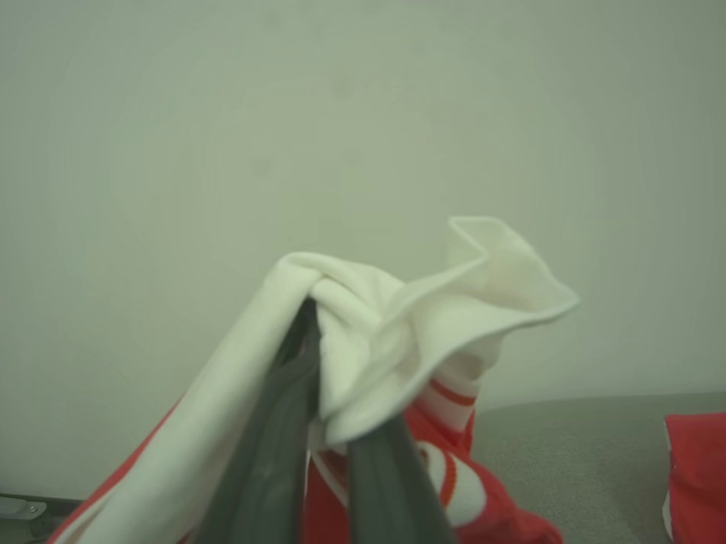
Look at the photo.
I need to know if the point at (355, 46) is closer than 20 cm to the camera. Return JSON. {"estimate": false}
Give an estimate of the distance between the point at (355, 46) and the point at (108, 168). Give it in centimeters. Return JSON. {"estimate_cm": 39.6}
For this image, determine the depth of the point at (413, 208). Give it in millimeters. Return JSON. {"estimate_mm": 529}
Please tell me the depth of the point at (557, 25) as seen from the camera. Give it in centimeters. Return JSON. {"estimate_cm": 44.9}
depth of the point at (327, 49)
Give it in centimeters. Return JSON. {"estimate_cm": 48.2}
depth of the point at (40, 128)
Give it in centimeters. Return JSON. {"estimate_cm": 53.9}
